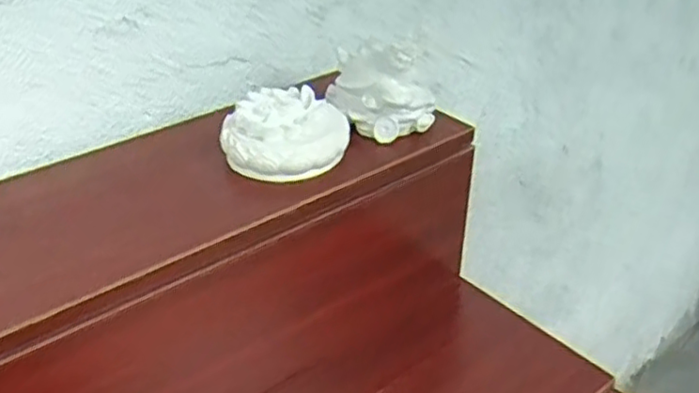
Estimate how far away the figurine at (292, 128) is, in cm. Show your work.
Endpoints: (219, 133), (350, 133)
True size ≈ 11.9 cm
Size in the image = 350 - 219 = 131 px
Focal length ≈ 700 px
Distance from the camera = focal length * true size / size in the image = 700 * 11.9 / 131 = 63.6 cm
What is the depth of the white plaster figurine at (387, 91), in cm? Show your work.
Endpoints: (325, 96), (434, 97)
True size ≈ 10.7 cm
Size in the image = sqrt((434 - 325)^2 + (97 - 96)^2) = 109 px
Distance from the camera = focal length * true size / size in the image = 700 * 10.7 / 109 = 68.7 cm
